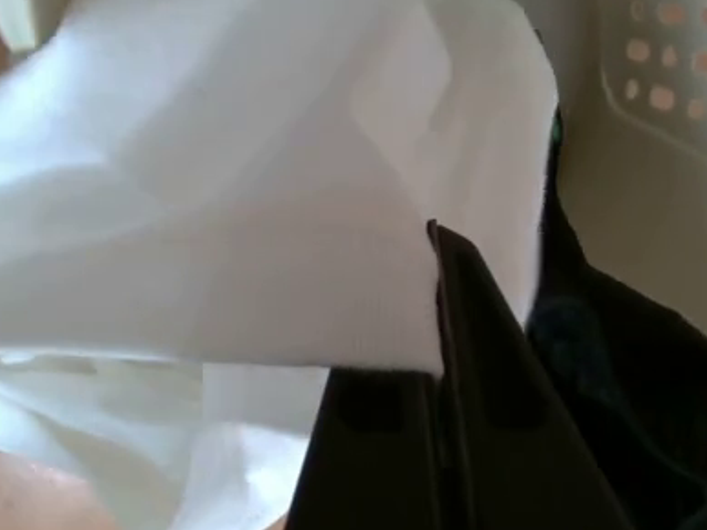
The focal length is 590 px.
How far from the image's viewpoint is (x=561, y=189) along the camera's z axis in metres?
0.533

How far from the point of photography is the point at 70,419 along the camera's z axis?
8.46 inches

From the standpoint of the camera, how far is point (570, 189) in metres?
0.525

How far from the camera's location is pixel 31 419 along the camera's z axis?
221 mm

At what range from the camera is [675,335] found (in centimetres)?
31.5

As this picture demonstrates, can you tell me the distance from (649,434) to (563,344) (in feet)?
0.209

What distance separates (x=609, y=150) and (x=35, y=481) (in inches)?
25.53

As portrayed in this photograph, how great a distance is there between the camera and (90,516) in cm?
66.0

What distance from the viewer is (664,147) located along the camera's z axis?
453 millimetres

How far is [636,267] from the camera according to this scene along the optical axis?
439 millimetres

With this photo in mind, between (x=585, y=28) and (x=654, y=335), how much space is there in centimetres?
29.9

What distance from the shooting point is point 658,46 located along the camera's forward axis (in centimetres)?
44.4

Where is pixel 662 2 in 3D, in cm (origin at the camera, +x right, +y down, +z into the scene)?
(22.5, -19.0, 42.2)

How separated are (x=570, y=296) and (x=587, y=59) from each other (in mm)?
313

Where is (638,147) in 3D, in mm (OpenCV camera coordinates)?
(232, -96, 474)

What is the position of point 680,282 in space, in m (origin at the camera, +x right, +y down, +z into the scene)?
(0.231, 0.012, 0.409)
